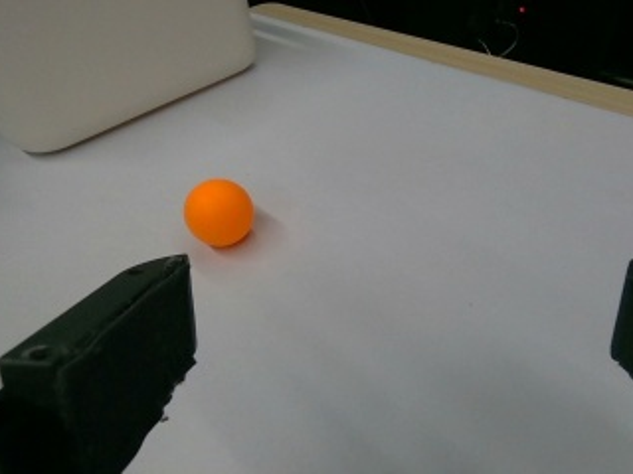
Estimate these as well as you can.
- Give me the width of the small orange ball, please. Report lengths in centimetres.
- Roughly 3.8 cm.
